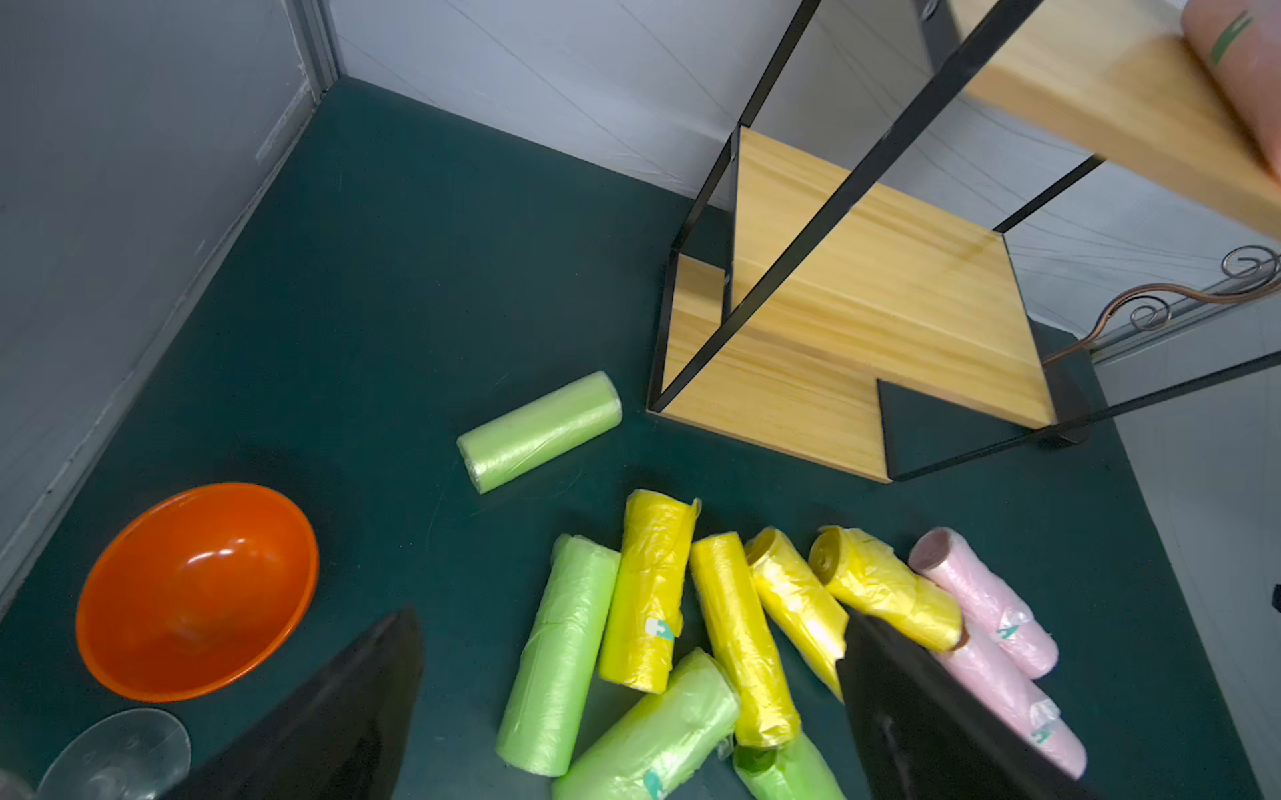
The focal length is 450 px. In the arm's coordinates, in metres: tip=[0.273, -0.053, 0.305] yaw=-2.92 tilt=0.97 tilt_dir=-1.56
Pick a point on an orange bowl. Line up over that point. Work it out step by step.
Orange bowl: at (197, 593)
Going straight down, the gripper lands at: (530, 634)
Error right in the image ≈ -0.211 m
Error up in the image ≈ 0.024 m
Image right, in the arm's axes = (cos(yaw), sin(yaw)) = (cos(-2.92), sin(-2.92)) = (-0.976, -0.220)
Image up, in the arm's axes = (-sin(yaw), cos(yaw)) = (0.220, -0.976)
Move = error right × image right + error up × image up = -0.211 × (-0.976, -0.220) + 0.024 × (0.220, -0.976) = (0.211, 0.023) m
Goal = tip + move = (0.273, -0.053) + (0.211, 0.023) = (0.484, -0.030) m
Distance to move = √(0.211² + 0.023²) = 0.212 m
Lined up to begin with (within 0.02 m)? 0.212 ≥ 0.02, so no
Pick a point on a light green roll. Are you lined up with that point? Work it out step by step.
Light green roll: at (558, 659)
Going straight down, the gripper lands at: (530, 634)
Error right in the image ≈ 0.019 m
Error up in the image ≈ -0.014 m
Image right, in the arm's axes = (cos(yaw), sin(yaw)) = (cos(-2.92), sin(-2.92)) = (-0.976, -0.220)
Image up, in the arm's axes = (-sin(yaw), cos(yaw)) = (0.220, -0.976)
Move = error right × image right + error up × image up = 0.019 × (-0.976, -0.220) + (-0.014) × (0.220, -0.976) = (-0.022, 0.009) m
Goal = tip + move = (0.273, -0.053) + (-0.022, 0.009) = (0.251, -0.044) m
Distance to move = √((-0.022)² + 0.009²) = 0.024 m
Lined up (within 0.02 m)? 0.024 ≥ 0.02, so no
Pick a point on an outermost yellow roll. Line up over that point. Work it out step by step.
Outermost yellow roll: at (744, 651)
Going straight down, the gripper lands at: (530, 634)
Error right in the image ≈ 0.158 m
Error up in the image ≈ -0.011 m
Image right, in the arm's axes = (cos(yaw), sin(yaw)) = (cos(-2.92), sin(-2.92)) = (-0.976, -0.220)
Image up, in the arm's axes = (-sin(yaw), cos(yaw)) = (0.220, -0.976)
Move = error right × image right + error up × image up = 0.158 × (-0.976, -0.220) + (-0.011) × (0.220, -0.976) = (-0.157, -0.024) m
Goal = tip + move = (0.273, -0.053) + (-0.157, -0.024) = (0.116, -0.077) m
Distance to move = √((-0.157)² + (-0.024)²) = 0.159 m
Lined up to begin with (within 0.02 m)? 0.159 ≥ 0.02, so no
